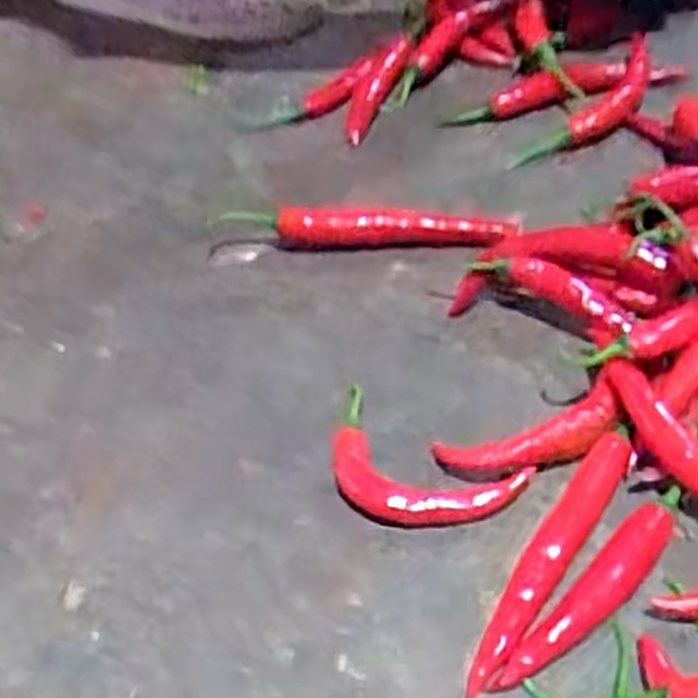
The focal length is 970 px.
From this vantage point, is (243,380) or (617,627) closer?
(617,627)

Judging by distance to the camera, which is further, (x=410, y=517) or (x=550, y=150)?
(x=550, y=150)

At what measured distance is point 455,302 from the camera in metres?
0.521

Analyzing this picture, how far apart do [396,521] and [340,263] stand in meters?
0.179

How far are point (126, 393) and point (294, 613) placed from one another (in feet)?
0.537

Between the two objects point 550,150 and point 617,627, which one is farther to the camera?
point 550,150

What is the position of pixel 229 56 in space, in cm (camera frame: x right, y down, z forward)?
(-8.9, -21.8, 73.2)

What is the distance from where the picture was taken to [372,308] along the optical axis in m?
0.535

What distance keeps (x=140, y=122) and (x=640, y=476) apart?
1.439ft

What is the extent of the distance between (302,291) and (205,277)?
6.1 cm

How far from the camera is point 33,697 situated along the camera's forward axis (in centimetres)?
40.4

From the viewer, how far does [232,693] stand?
0.397 metres

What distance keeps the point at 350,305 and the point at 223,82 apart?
0.825ft

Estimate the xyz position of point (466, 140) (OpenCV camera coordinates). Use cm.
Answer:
(7.6, -13.4, 62.2)

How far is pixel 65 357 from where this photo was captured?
1.767 ft

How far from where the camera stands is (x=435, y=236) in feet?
1.811

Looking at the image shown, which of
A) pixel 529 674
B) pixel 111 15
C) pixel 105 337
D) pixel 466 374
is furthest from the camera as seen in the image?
pixel 111 15

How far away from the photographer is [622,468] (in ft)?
1.411

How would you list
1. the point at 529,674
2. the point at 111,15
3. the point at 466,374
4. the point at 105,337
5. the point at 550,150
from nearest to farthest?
the point at 529,674
the point at 466,374
the point at 105,337
the point at 550,150
the point at 111,15

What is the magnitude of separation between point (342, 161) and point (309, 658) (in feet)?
1.082

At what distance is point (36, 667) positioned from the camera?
0.412 m

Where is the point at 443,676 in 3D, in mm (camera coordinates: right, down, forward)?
(38, 132, 388)

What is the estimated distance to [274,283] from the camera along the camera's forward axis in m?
0.556
